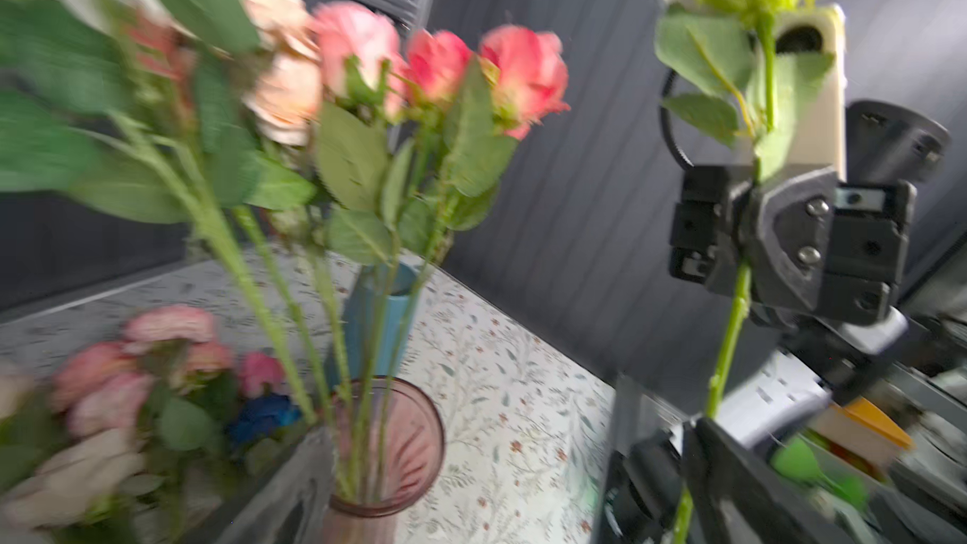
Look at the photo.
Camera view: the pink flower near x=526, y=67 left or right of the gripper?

right

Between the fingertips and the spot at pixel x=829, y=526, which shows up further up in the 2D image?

the fingertips

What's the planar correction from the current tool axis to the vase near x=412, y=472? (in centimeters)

7.4 cm to the left and 18.5 cm down

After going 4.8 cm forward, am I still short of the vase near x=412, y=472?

yes

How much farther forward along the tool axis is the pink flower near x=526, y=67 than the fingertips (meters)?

roughly 0.205 m

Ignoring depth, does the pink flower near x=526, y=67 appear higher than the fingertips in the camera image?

yes

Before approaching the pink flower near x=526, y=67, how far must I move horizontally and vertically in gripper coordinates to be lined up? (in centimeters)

1.1 cm to the right and 7.3 cm up

